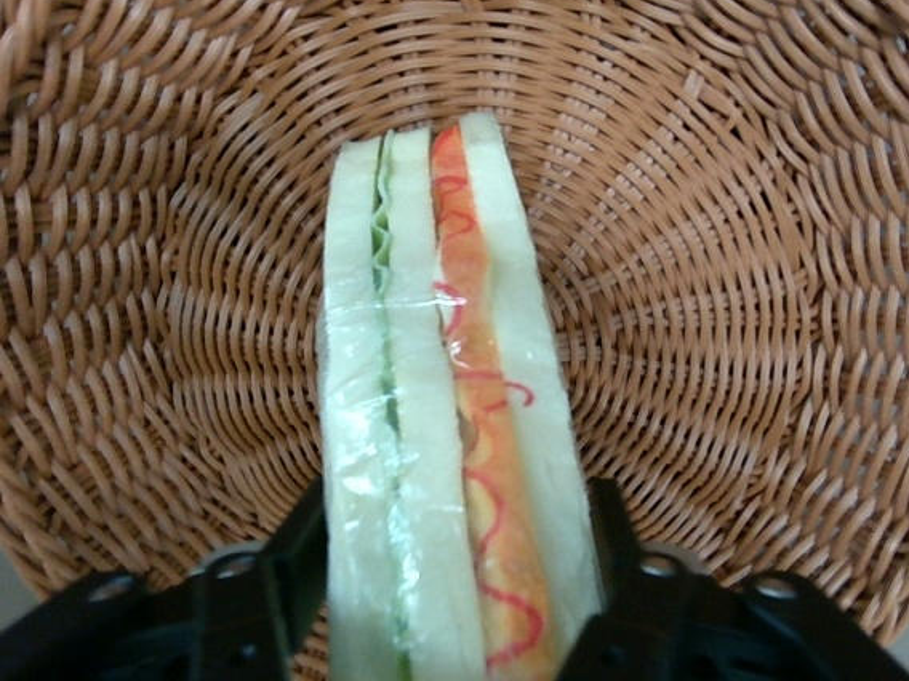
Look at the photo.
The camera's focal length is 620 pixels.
what move, relative to the hand itself, reaches the sandwich at (448,424)
Give it in mm. Roughly is fine. Just the number. Positive means right and up and forward.
=> [-1, +35, -36]
